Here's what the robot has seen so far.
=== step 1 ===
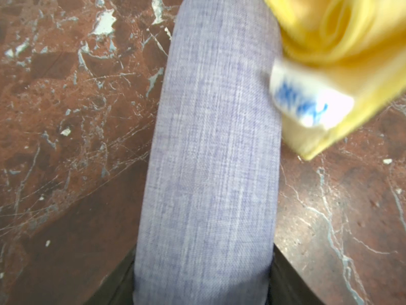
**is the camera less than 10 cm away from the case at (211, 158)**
yes

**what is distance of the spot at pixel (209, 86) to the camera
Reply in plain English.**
I'd estimate 7.1 cm.

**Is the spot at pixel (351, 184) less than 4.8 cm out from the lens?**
no

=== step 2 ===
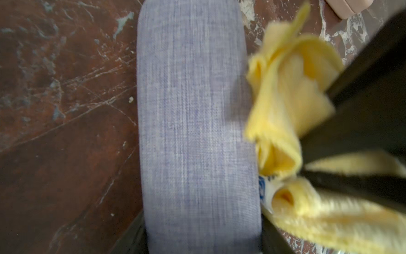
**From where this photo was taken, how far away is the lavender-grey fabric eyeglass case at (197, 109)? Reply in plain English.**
It's 6.9 cm away.

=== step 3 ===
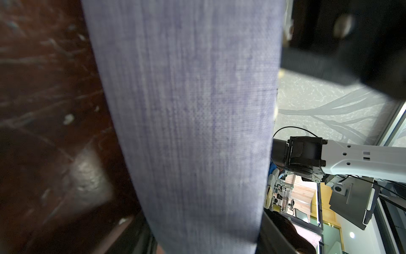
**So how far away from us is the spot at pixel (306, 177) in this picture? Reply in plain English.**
38.0 cm.

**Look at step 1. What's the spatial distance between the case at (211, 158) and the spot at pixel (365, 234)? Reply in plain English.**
About 10.5 cm, straight-line.

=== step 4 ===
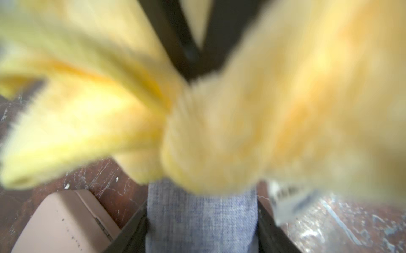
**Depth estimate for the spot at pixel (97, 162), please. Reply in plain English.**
Estimated at 14.7 cm.

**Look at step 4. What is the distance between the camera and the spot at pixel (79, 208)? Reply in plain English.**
Roughly 11.5 cm.

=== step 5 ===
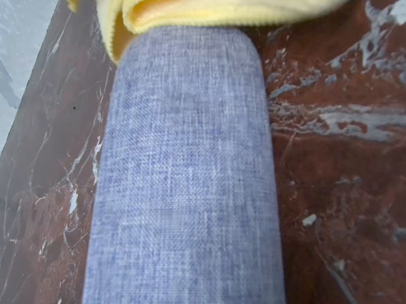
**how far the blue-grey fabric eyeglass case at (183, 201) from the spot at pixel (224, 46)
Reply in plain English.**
They're about 6.2 cm apart.

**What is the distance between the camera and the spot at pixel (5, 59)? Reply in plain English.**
50.0 cm from the camera.

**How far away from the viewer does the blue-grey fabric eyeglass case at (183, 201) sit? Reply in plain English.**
The camera is 8.2 cm from the blue-grey fabric eyeglass case at (183, 201).

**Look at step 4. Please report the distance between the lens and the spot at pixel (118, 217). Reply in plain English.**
Roughly 12.6 cm.

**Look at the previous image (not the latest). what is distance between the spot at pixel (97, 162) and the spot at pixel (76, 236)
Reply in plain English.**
Somewhere around 6.4 cm.

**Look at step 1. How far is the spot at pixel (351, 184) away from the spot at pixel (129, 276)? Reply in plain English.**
I get 12.9 cm.

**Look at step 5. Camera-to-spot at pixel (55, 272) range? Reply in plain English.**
The spot at pixel (55, 272) sits about 22.3 cm away.

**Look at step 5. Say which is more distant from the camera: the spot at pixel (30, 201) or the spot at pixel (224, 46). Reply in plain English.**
I'd go with the spot at pixel (30, 201).

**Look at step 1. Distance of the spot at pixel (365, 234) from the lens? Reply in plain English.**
The camera is 9.9 cm from the spot at pixel (365, 234).

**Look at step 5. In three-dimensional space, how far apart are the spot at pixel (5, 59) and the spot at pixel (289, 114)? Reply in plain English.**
That's roughly 56.7 cm.

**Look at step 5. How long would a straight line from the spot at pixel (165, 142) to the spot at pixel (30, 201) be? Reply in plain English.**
Around 30.5 cm.

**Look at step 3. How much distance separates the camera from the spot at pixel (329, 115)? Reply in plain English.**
Roughly 59.4 cm.

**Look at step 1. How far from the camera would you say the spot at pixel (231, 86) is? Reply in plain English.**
Its depth is about 7.1 cm.

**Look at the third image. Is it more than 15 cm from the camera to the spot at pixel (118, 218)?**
no

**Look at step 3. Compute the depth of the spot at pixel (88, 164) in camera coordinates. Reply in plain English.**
6.2 cm or so.

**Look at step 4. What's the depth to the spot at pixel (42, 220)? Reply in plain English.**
11.1 cm or so.

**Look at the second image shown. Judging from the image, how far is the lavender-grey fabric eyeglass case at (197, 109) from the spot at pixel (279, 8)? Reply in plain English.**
About 16.5 cm, straight-line.

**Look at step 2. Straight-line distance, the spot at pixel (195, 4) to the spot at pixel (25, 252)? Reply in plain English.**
14.2 cm or so.

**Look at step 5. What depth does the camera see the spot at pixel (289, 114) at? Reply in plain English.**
It's 12.3 cm away.

